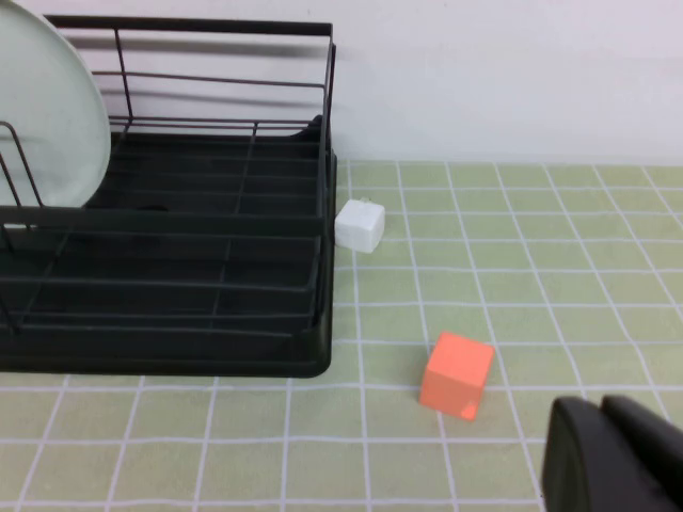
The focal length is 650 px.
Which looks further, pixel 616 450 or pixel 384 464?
pixel 384 464

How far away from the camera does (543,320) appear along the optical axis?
1.607 ft

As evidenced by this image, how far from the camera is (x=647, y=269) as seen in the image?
1.776 feet

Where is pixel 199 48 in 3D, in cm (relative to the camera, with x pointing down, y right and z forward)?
(-21.0, -13.2, 61.4)

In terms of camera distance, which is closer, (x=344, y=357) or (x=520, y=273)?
(x=344, y=357)

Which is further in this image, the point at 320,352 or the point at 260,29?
the point at 260,29

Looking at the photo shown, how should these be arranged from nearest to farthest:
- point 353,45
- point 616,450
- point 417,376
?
point 616,450, point 417,376, point 353,45

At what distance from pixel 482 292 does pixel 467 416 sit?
0.410 ft

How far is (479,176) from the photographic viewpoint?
24.97 inches

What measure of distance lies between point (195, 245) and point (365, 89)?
0.25m

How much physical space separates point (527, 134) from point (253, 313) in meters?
0.38

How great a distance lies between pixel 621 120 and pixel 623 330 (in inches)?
10.52

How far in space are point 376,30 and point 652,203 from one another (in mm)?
305

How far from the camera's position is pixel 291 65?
62.2cm

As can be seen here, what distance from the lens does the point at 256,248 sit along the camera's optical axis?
1.678ft

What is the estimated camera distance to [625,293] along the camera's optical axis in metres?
0.52

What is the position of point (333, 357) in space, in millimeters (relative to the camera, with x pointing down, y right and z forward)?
(61, -4, 452)

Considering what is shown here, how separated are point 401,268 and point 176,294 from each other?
0.18 meters

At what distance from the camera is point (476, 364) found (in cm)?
40.2

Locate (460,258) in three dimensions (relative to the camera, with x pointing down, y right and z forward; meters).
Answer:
(-0.010, 0.102, 0.541)

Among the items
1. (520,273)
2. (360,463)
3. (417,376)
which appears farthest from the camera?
(520,273)

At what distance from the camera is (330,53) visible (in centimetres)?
56.7

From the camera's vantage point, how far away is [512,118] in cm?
65.5
